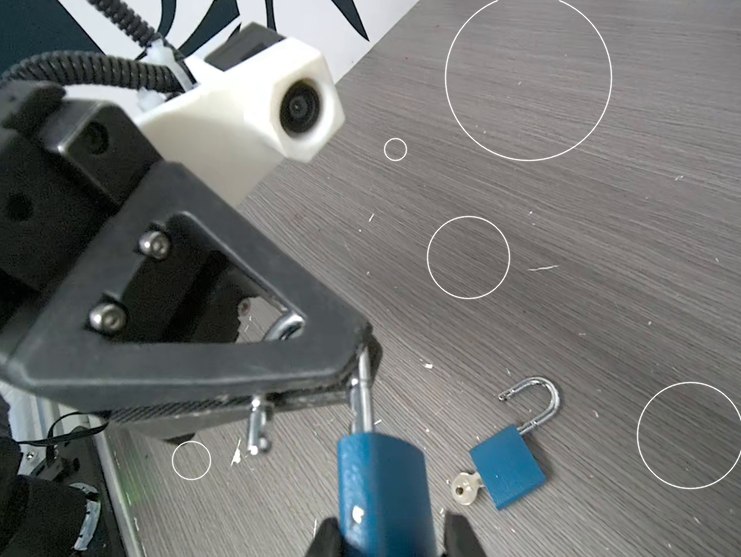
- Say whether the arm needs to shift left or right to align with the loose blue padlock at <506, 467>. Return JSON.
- {"value": "right"}
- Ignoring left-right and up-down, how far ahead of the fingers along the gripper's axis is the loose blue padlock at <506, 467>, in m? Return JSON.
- {"value_m": 0.127}
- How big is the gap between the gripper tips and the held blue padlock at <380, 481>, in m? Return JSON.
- {"value_m": 0.020}
